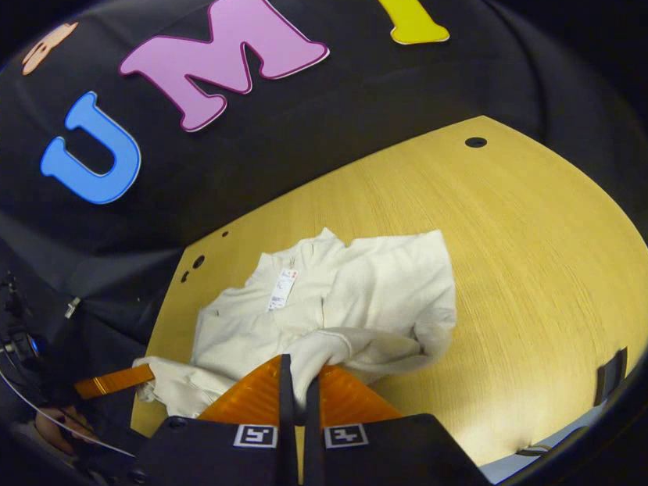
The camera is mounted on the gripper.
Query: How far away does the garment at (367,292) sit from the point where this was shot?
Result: Roughly 348 mm from the viewpoint.
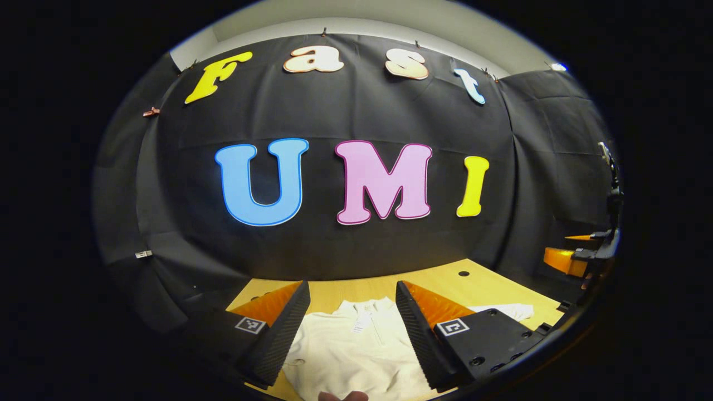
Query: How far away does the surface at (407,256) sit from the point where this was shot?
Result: Roughly 707 mm from the viewpoint.
